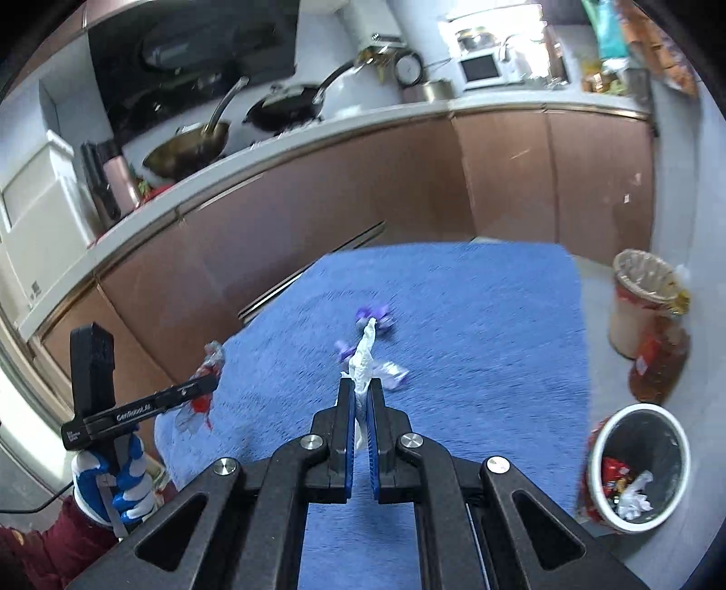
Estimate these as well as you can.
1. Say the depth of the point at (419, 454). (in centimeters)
7.3
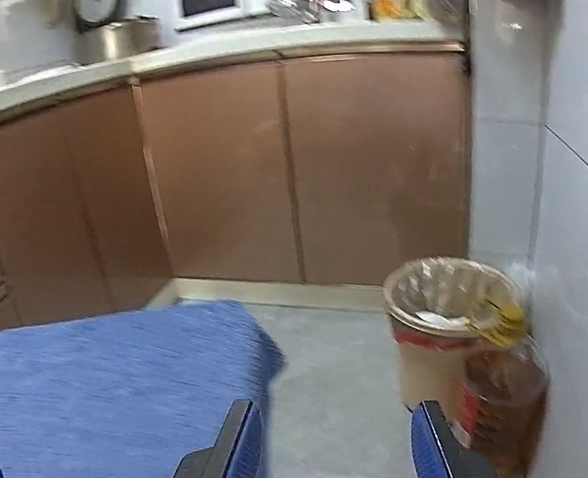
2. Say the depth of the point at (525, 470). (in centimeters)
72.9
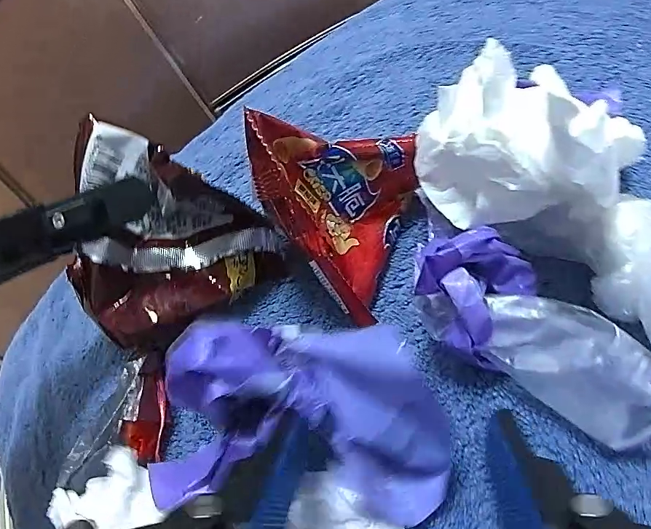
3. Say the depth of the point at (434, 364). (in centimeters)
13.8
